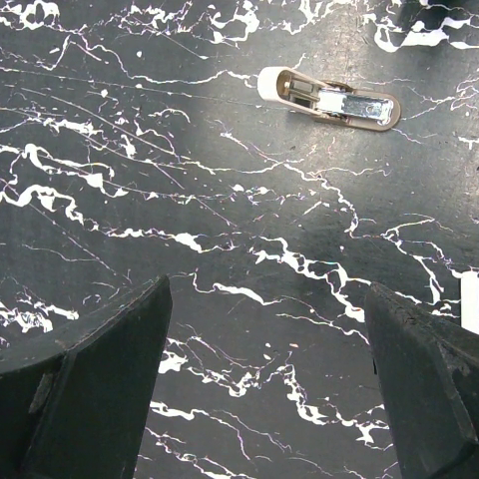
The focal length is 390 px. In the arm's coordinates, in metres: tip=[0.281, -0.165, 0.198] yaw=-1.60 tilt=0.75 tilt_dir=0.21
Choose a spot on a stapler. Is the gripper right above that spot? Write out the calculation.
Stapler: at (330, 98)
Going straight down, the gripper lands at: (317, 233)
Error right in the picture ≈ 0.010 m
Error up in the picture ≈ 0.103 m
Picture right, in the arm's axes = (cos(yaw), sin(yaw)) = (cos(-1.60), sin(-1.60)) = (-0.029, -1.000)
Picture up, in the arm's axes = (-sin(yaw), cos(yaw)) = (1.000, -0.029)
Move = error right × picture right + error up × picture up = 0.010 × (-0.029, -1.000) + 0.103 × (1.000, -0.029) = (0.103, -0.013) m
New position = tip + move = (0.281, -0.165) + (0.103, -0.013) = (0.384, -0.178) m
Length of the move = √(0.103² + (-0.013)²) = 0.104 m
Lined up (within 0.02 m)? 0.104 ≥ 0.02, so no
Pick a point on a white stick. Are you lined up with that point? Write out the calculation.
White stick: at (471, 302)
Going straight down, the gripper lands at: (317, 233)
Error right in the picture ≈ 0.123 m
Error up in the picture ≈ -0.050 m
Picture right, in the arm's axes = (cos(yaw), sin(yaw)) = (cos(-1.60), sin(-1.60)) = (-0.029, -1.000)
Picture up, in the arm's axes = (-sin(yaw), cos(yaw)) = (1.000, -0.029)
Move = error right × picture right + error up × picture up = 0.123 × (-0.029, -1.000) + (-0.050) × (1.000, -0.029) = (-0.054, -0.122) m
New position = tip + move = (0.281, -0.165) + (-0.054, -0.122) = (0.227, -0.287) m
Length of the move = √((-0.054)² + (-0.122)²) = 0.133 m
Lined up (within 0.02 m)? 0.133 ≥ 0.02, so no
